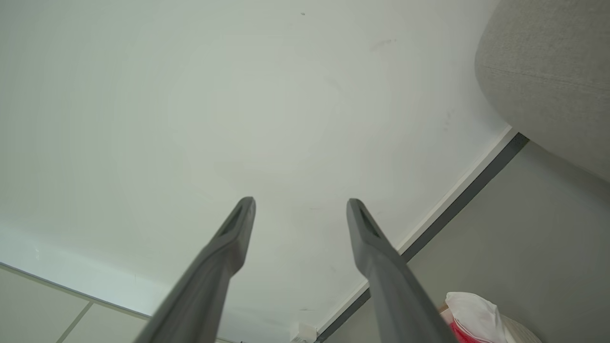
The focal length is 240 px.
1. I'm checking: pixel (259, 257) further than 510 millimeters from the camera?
Yes
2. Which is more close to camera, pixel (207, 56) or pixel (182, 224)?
Pixel (207, 56)
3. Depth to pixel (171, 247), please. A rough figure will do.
~754 millimeters
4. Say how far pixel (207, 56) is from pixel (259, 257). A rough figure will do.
~587 millimeters
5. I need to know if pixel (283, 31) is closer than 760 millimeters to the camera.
Yes
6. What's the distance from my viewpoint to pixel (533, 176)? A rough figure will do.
~476 millimeters
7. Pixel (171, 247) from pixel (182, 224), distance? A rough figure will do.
~120 millimeters
